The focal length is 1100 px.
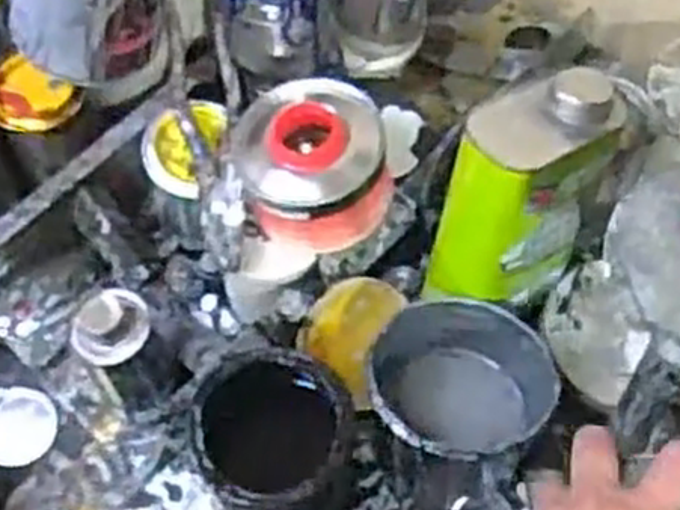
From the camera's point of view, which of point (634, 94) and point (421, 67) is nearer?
point (634, 94)

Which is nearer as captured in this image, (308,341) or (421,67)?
(308,341)

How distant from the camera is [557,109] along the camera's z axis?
68.6 cm

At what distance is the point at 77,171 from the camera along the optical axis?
79.7 centimetres

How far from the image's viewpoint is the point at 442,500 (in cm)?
74.3

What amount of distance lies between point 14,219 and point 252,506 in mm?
275

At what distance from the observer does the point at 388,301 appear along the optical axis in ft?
2.598

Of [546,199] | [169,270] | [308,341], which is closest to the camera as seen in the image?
[546,199]

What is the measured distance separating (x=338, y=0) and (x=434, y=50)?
0.132 m

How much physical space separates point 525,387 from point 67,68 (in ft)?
1.272

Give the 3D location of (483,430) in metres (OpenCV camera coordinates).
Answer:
(0.098, 0.120, 0.755)

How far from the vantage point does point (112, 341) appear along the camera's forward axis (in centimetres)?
72.1

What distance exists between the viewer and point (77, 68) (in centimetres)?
77.8

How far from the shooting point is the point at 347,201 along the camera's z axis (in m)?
0.723

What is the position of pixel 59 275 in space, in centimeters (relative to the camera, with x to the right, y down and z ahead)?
(-21.3, 1.5, 84.7)

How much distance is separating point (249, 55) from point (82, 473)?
2.665 ft

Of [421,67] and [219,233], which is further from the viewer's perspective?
[421,67]

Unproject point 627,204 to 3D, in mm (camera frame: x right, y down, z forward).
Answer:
(141, -25, 537)

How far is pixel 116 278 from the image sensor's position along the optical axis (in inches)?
33.12

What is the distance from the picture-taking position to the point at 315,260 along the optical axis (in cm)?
75.4

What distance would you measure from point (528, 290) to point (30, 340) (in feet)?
1.207

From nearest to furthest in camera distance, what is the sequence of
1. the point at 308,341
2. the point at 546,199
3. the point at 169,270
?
1. the point at 546,199
2. the point at 308,341
3. the point at 169,270

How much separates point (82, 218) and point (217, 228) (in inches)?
4.87
